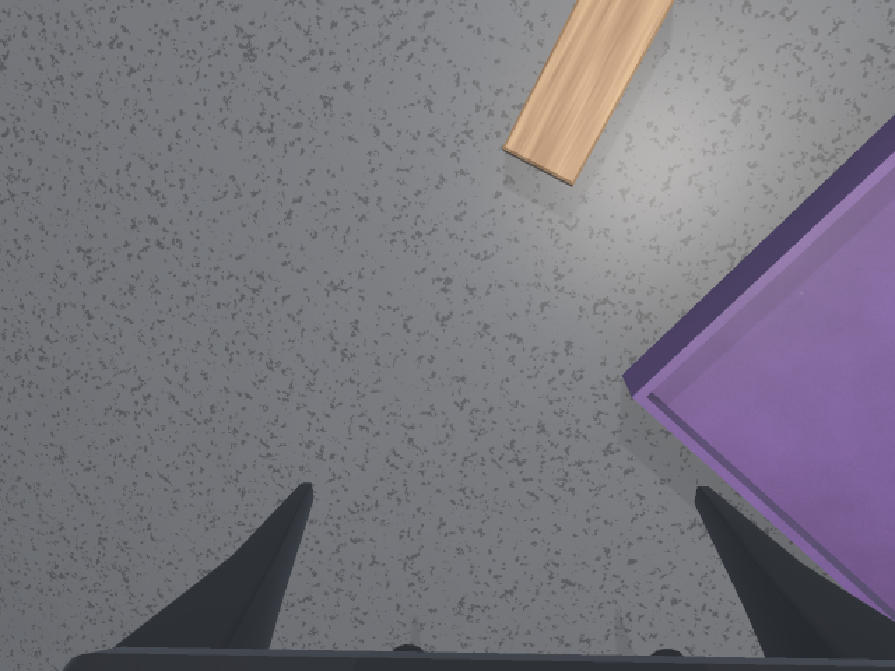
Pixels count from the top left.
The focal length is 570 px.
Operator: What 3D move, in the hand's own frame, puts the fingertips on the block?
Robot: 1.4 inches right, 3.7 inches up and 4.9 inches forward
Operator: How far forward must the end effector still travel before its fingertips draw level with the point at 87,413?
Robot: Approximately 5.8 inches
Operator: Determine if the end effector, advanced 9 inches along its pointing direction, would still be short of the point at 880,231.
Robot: Nope
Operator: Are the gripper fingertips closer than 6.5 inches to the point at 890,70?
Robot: Nope
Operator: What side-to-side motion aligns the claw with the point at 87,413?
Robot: 8.3 inches left
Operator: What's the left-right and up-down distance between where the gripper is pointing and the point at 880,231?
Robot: 6.0 inches right and 1.6 inches up
